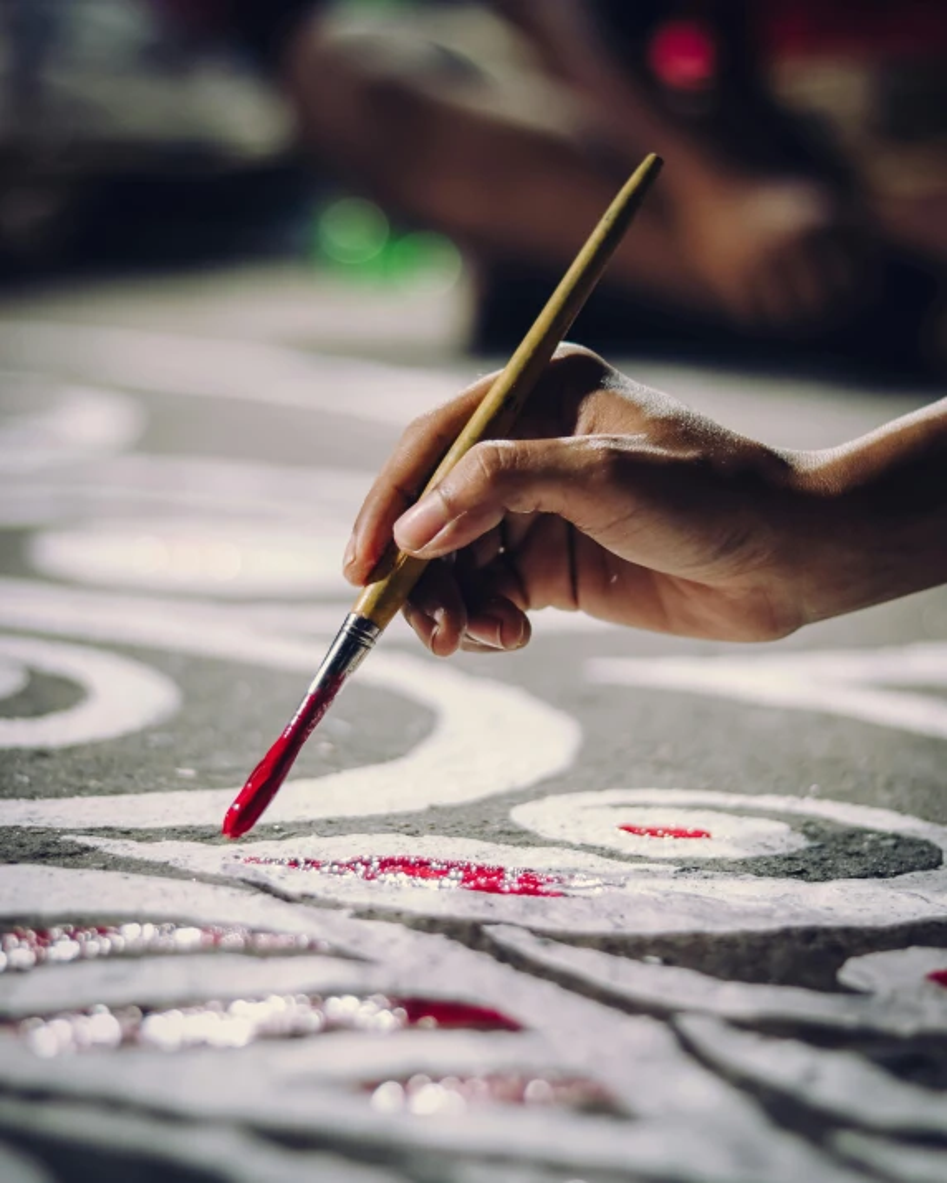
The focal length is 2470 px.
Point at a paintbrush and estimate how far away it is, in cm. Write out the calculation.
Position in the image: (403, 563)
Opposite edges: (229, 836), (656, 156)
Size in pixels = sqrt((656 - 229)**2 + (836 - 156)**2) = 803 px
Actual size ~ 19.5 cm
Depth = focal length * actual size / size in pixels = 2470 * 19.5 / 803 = 60.0 cm
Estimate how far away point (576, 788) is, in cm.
67.0
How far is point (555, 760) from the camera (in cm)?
69.7
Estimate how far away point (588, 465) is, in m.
0.574
